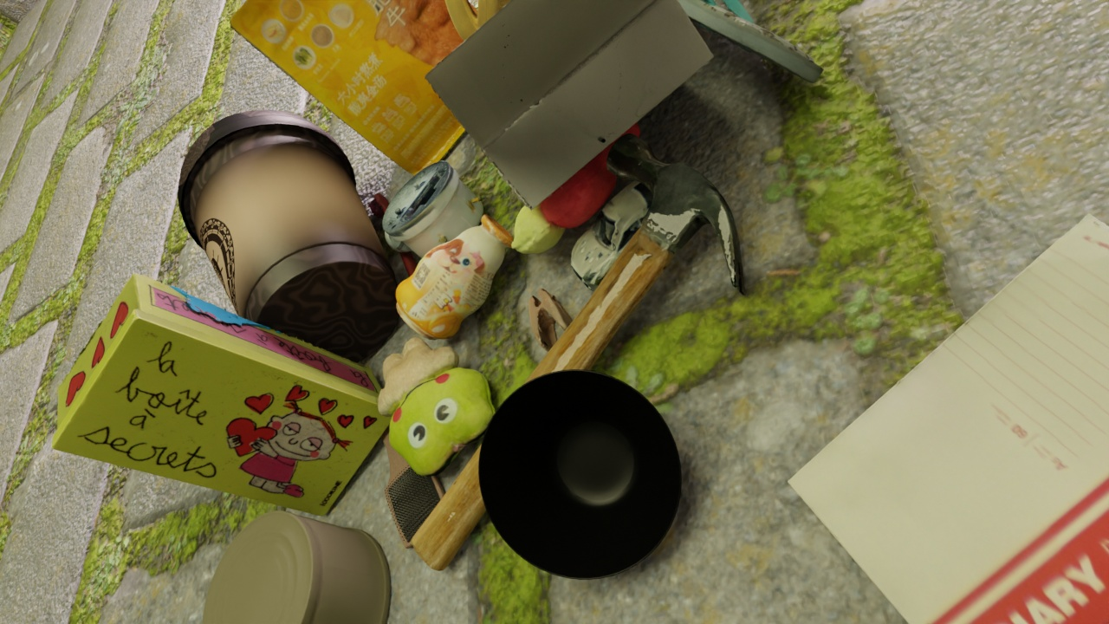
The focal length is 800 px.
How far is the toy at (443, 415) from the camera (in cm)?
62.5
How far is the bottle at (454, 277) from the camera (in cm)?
65.7
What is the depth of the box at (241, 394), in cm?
62.4
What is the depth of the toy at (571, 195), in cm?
61.2
